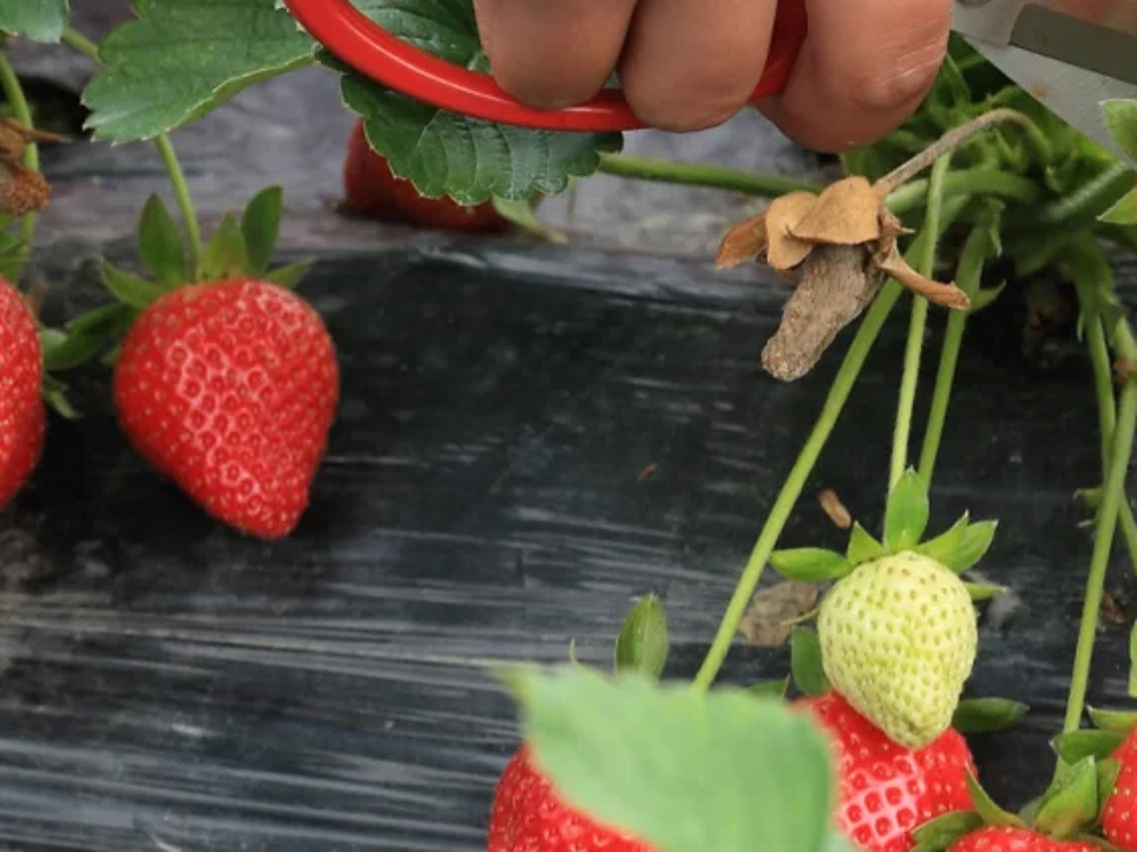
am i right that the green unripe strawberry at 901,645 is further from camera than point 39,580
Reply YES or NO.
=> NO
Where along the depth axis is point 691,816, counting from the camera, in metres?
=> approximately 0.383 metres
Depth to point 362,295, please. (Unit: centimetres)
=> approximately 76.9 centimetres
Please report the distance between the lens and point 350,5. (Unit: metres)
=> approximately 0.628 metres
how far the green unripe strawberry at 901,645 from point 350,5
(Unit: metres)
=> approximately 0.151 metres
